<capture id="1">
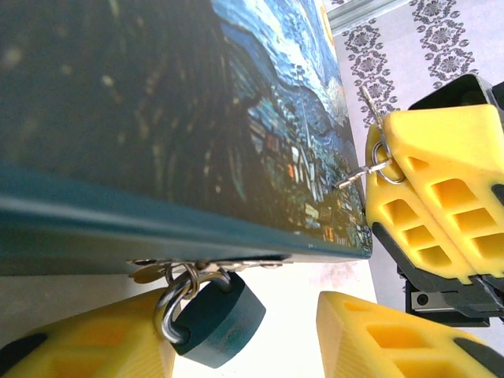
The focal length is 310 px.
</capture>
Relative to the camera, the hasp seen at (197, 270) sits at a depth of 84 mm.
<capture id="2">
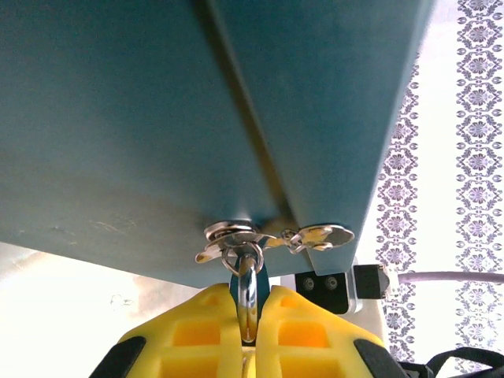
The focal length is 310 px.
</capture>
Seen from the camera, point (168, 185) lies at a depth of 60 mm.
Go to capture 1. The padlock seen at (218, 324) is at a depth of 81 mm.
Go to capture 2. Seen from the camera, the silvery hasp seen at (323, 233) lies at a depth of 83 mm.
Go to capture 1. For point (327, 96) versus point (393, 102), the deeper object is point (393, 102).
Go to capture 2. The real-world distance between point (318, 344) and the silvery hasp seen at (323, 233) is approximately 27 mm.
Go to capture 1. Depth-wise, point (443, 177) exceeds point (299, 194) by 34 mm.
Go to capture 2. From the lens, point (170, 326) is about 68 mm away.
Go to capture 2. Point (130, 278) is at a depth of 152 mm.
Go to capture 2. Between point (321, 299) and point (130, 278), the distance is 127 mm.
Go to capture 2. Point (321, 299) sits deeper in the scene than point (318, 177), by 151 mm.
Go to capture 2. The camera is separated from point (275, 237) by 86 mm.
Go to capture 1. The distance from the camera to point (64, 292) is 89 mm.
